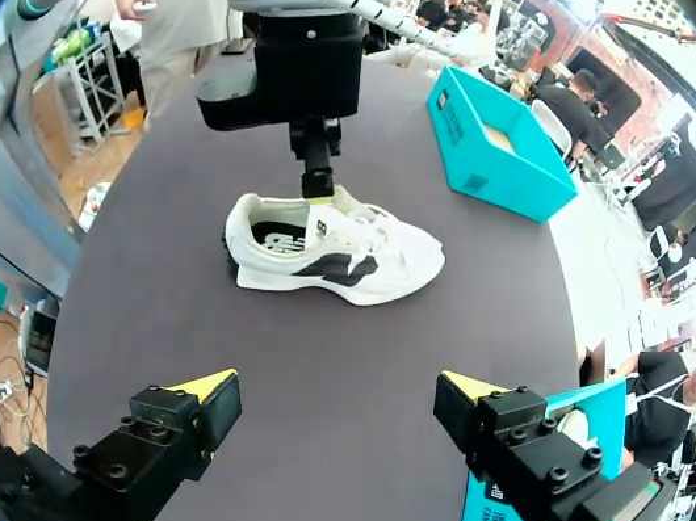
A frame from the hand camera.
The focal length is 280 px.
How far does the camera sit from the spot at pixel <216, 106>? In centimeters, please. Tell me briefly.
Seen from the camera, the spot at pixel <216, 106> lies at a depth of 14.7 cm.
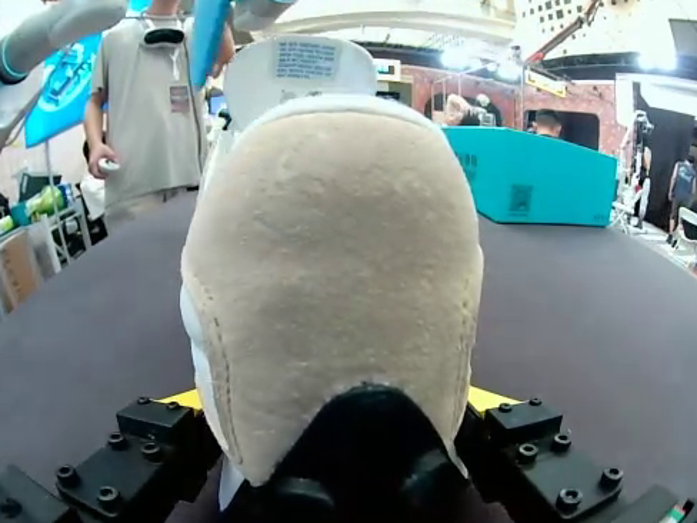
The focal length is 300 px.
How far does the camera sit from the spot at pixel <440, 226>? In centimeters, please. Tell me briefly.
Seen from the camera, the spot at pixel <440, 226> lies at a depth of 5.8 cm.
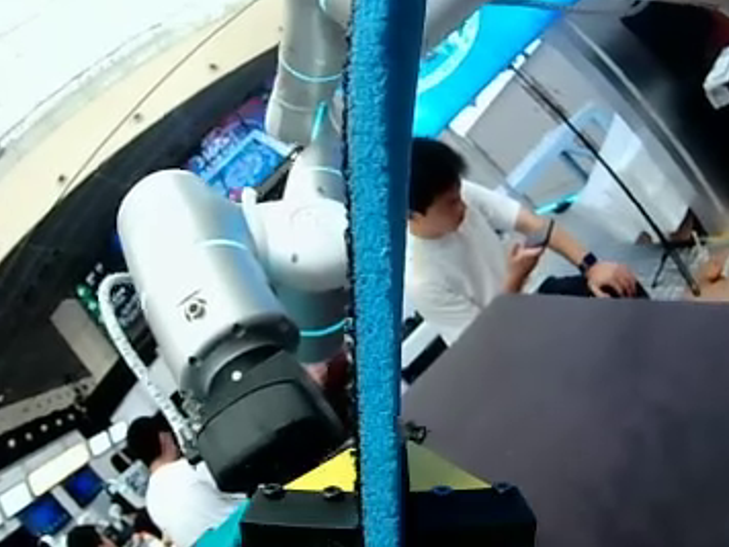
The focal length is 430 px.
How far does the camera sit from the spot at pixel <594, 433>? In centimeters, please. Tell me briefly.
Seen from the camera, the spot at pixel <594, 433> lies at a depth of 36.7 cm.
